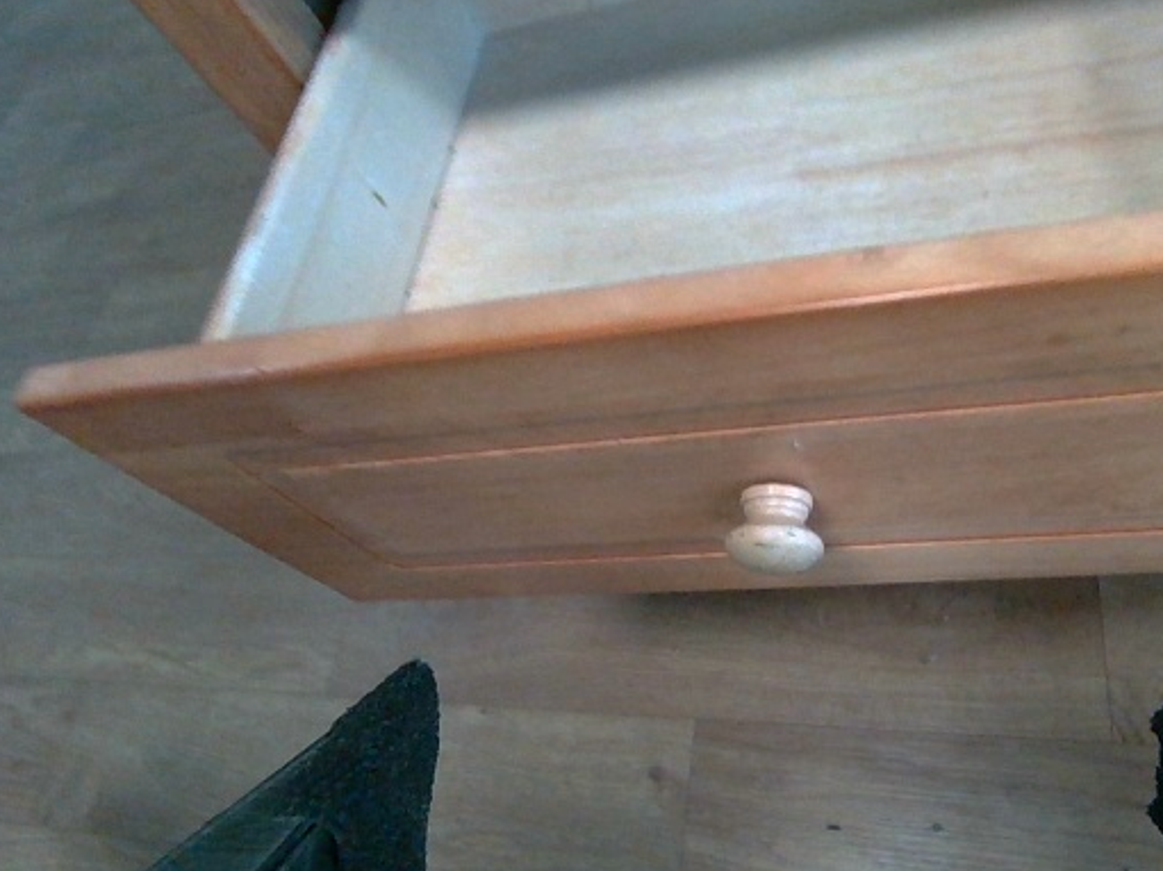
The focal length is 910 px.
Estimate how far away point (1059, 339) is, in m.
0.170
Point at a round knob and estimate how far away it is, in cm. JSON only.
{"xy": [770, 542], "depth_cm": 21.7}
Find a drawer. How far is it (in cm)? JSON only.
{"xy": [1023, 246], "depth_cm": 15.9}
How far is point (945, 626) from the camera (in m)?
0.535
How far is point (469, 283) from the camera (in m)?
0.358
